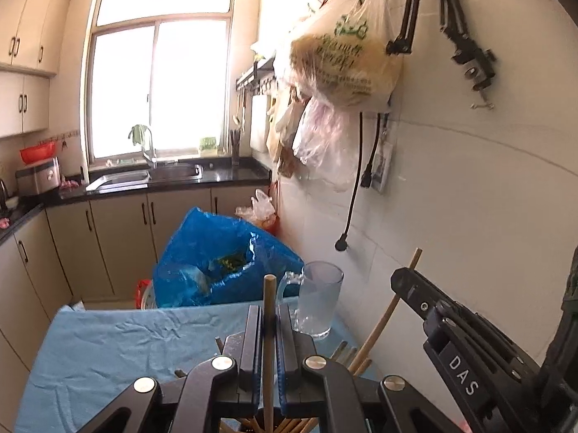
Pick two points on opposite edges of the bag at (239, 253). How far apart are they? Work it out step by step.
Real size ≈ 41.3 cm
Edge pixels: (160, 258), (291, 250)
Size in the image = √((291 − 160)² + (258 − 250)²) = 131 px
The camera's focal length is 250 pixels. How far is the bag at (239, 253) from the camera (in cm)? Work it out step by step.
Depth = focal length × real size ÷ size in the image = 250 × 41.3 ÷ 131 = 78.8 cm
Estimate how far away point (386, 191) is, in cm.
52.1
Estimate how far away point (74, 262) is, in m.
1.306
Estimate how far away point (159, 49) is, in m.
1.338
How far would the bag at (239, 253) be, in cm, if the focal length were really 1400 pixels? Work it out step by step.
Depth = focal length × real size ÷ size in the image = 1400 × 41.3 ÷ 131 = 441.4 cm
